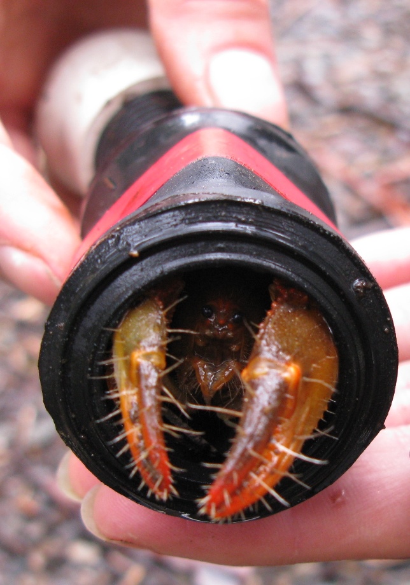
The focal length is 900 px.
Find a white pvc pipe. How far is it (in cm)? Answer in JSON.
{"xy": [92, 97], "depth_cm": 21.6}
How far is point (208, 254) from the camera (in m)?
0.136
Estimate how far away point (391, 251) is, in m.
0.221
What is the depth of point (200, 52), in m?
0.218
